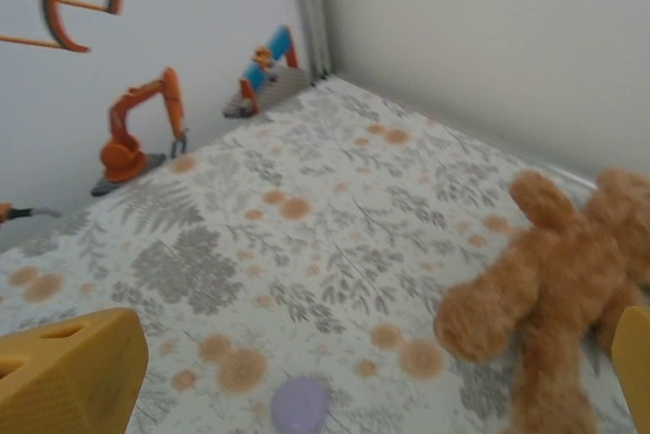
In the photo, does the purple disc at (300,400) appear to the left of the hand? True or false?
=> True
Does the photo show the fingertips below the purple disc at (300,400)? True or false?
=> False.
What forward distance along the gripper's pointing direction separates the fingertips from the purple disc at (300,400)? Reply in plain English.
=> Depth-wise, along the approach, the purple disc at (300,400) lies in front of the fingers by 20.1 centimeters.
